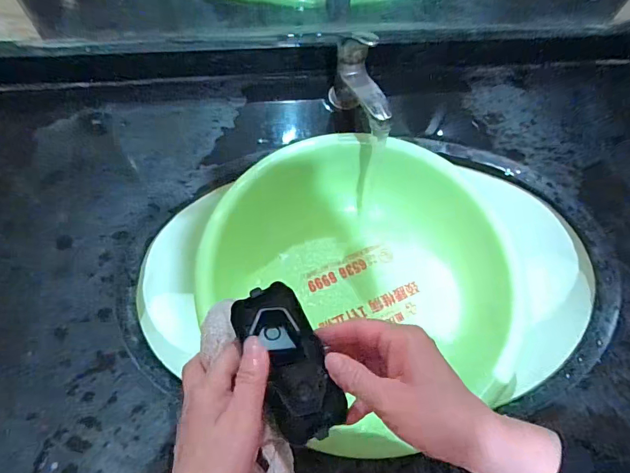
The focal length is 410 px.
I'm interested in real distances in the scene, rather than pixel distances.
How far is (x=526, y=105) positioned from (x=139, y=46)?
49.3 centimetres

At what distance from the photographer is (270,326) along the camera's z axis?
1.055 ft

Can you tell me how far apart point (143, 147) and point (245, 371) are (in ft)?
1.060

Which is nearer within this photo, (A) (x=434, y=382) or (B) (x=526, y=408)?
(A) (x=434, y=382)

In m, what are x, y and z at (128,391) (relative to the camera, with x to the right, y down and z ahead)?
(-0.173, 0.143, 0.384)

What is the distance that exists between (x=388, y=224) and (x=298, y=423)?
0.310 m

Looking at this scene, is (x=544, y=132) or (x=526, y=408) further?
(x=544, y=132)

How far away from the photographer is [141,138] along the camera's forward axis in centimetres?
48.7

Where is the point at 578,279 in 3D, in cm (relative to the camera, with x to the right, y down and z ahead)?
(31.2, 5.1, 49.1)

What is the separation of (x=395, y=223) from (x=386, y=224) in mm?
12

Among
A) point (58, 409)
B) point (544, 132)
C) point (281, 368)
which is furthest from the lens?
point (544, 132)

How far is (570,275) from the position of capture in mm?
499

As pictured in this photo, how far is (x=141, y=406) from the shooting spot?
0.381 meters

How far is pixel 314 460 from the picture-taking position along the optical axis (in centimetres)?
38.5

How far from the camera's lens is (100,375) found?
0.387 metres

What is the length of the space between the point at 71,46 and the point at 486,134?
50.8 centimetres

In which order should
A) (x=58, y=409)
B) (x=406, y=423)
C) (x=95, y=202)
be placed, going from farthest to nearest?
(x=95, y=202) → (x=58, y=409) → (x=406, y=423)

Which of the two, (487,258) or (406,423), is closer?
(406,423)

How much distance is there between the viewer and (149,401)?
0.383 metres

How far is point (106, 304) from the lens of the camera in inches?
16.27

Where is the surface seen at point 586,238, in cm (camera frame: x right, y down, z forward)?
(31.8, 0.2, 48.5)

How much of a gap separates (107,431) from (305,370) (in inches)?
7.89

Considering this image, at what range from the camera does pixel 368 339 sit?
29.3 centimetres
